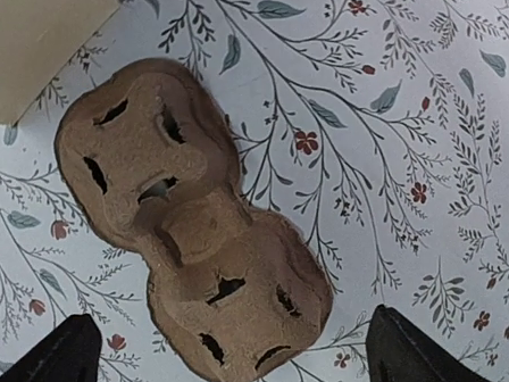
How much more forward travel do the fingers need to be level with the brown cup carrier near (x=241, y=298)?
Around 2.7 in to go.
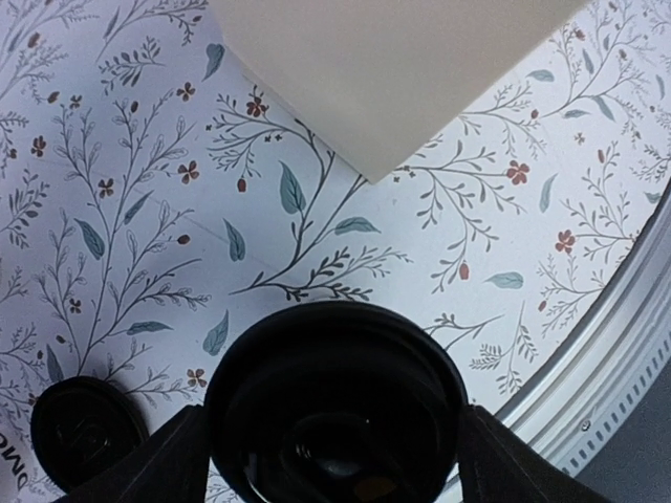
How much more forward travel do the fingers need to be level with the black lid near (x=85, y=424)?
Around 2.0 in to go.
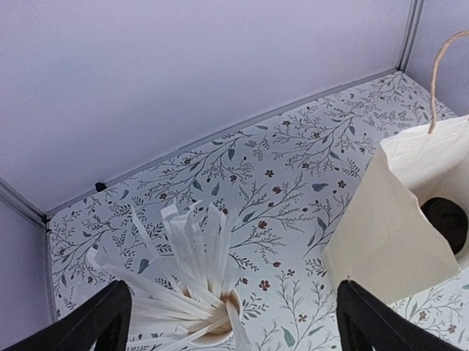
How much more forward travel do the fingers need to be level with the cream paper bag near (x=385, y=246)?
Around 2.8 in to go.
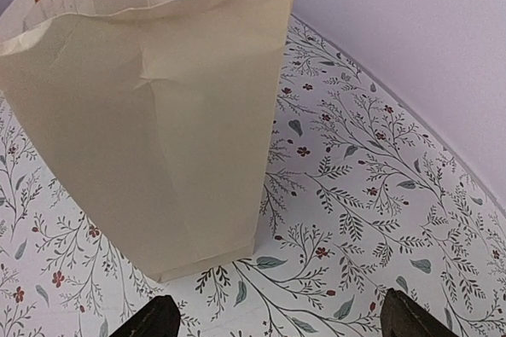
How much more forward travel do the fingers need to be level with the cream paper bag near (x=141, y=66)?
Around 1.5 in to go.
